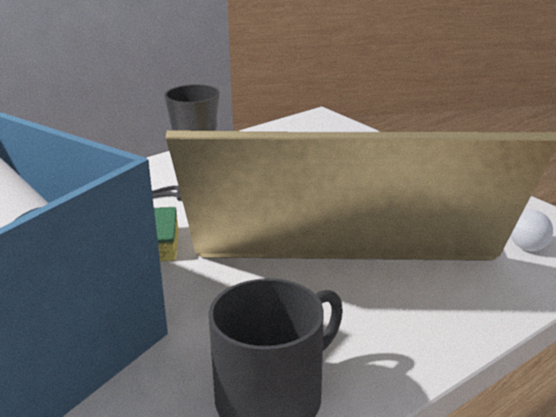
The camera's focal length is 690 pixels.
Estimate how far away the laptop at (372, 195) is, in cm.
61.1
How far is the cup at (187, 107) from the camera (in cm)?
88.3
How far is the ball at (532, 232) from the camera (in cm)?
69.0
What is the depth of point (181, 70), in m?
1.25
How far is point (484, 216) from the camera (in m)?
0.64
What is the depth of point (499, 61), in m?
3.48
